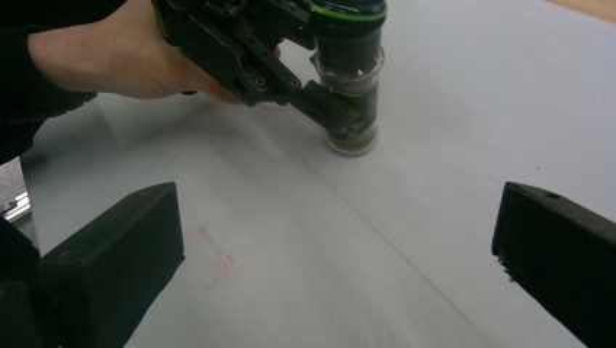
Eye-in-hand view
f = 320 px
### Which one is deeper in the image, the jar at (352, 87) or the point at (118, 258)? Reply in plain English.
Between the point at (118, 258) and the jar at (352, 87), the more distant from the lens is the jar at (352, 87).

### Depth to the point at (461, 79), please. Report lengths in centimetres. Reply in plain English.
The range from the camera to the point at (461, 79) is 27.3 cm.

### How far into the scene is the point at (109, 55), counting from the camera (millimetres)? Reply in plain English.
The point at (109, 55) sits 198 mm from the camera.

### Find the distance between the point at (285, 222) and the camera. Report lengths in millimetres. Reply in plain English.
The z-distance from the camera to the point at (285, 222) is 219 mm.

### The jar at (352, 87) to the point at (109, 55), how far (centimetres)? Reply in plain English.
A straight line from the jar at (352, 87) to the point at (109, 55) would be 15.3 cm long.

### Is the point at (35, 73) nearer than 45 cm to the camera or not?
Yes

